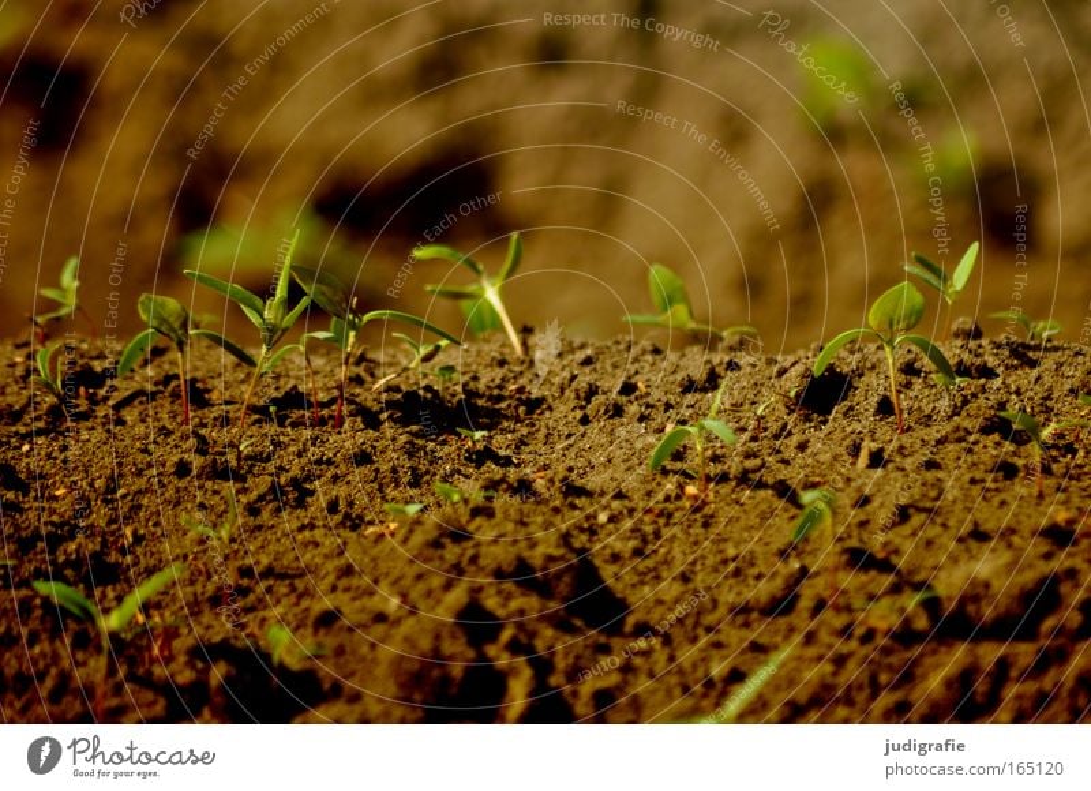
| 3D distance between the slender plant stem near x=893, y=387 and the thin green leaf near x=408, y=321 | 11 centimetres. |
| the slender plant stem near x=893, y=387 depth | 33 centimetres. |
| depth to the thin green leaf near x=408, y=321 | 34 centimetres. |
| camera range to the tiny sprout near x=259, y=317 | 34 centimetres. |
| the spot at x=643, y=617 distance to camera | 30 centimetres. |
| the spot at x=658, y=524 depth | 32 centimetres. |
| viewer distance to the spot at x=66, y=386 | 37 centimetres. |
